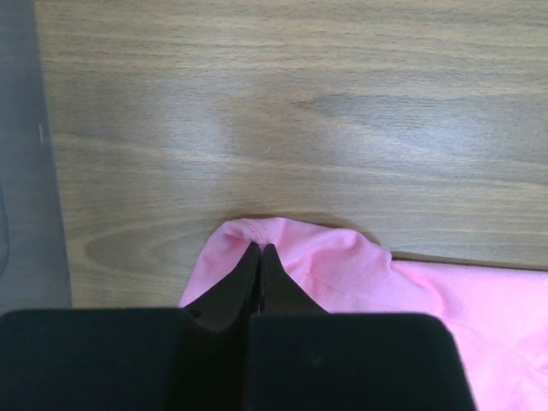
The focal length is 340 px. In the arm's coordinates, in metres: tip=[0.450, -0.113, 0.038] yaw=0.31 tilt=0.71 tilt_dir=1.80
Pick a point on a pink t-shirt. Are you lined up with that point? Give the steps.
Pink t-shirt: pixel (493, 308)
Where the gripper would land if lowered vertically: (262, 237)
Error right in the picture ≈ 0.125 m
Error up in the picture ≈ -0.043 m
Picture right, in the arm's axes = (cos(yaw), sin(yaw)) = (cos(0.31), sin(0.31)) = (0.952, 0.305)
Picture up, in the arm's axes = (-sin(yaw), cos(yaw)) = (-0.305, 0.952)
Move = error right × picture right + error up × picture up = 0.125 × (0.952, 0.305) + (-0.043) × (-0.305, 0.952) = (0.132, -0.003) m
Target = tip + move = (0.450, -0.113) + (0.132, -0.003) = (0.582, -0.116) m
Distance to move = √(0.132² + (-0.003)²) = 0.132 m
Lined up (within 0.02 m)? 0.132 ≥ 0.02, so no
